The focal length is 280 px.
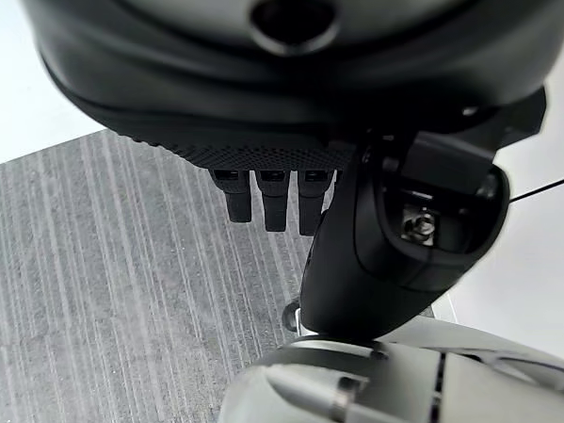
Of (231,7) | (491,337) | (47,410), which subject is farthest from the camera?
(47,410)

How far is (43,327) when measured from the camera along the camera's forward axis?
60.2cm

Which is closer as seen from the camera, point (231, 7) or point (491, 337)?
point (231, 7)

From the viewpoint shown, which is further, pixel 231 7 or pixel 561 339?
pixel 561 339

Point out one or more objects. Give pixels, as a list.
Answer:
- grey floor (95, 295)

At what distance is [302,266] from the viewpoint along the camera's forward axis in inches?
22.24

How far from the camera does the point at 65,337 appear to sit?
1.949 ft

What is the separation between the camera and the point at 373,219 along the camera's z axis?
2.33 inches

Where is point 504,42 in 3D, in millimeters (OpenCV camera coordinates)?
(35, -27, 45)

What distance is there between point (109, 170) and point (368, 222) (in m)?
0.691

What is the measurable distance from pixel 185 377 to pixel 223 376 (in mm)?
78

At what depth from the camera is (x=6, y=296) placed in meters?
0.620

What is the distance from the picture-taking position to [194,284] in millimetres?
580

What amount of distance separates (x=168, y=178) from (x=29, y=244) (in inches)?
12.79

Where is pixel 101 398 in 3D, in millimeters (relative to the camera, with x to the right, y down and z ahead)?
(-359, 371, 573)

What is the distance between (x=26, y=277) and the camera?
0.619m

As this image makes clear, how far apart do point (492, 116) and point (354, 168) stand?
0.028 meters

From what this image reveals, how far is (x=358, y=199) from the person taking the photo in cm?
6.3
